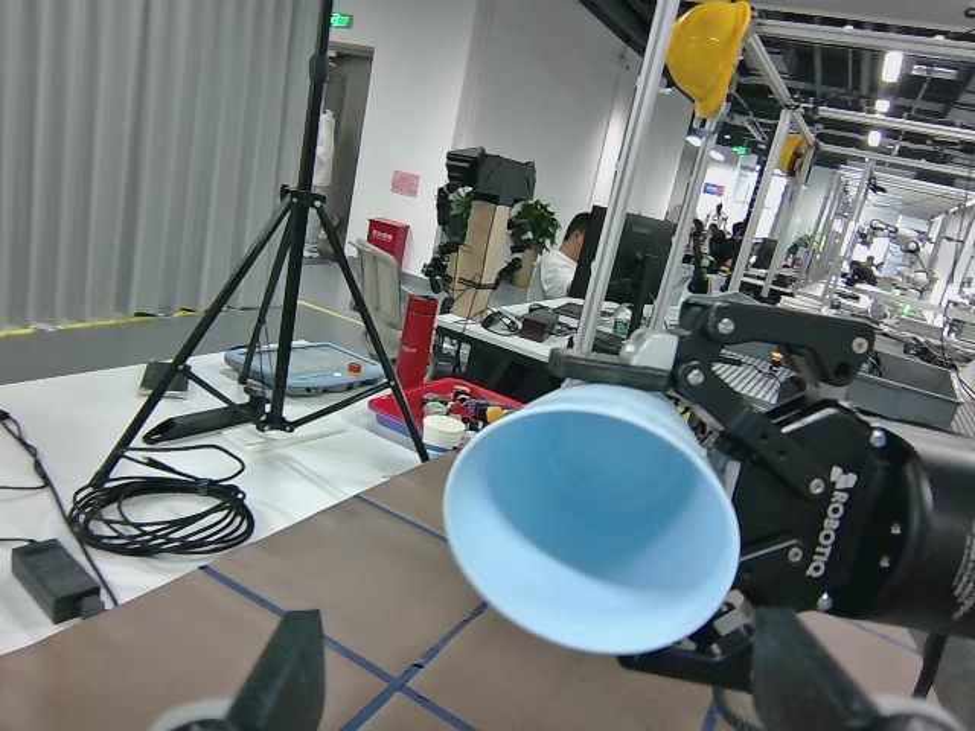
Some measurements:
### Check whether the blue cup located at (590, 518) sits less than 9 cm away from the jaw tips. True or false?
false

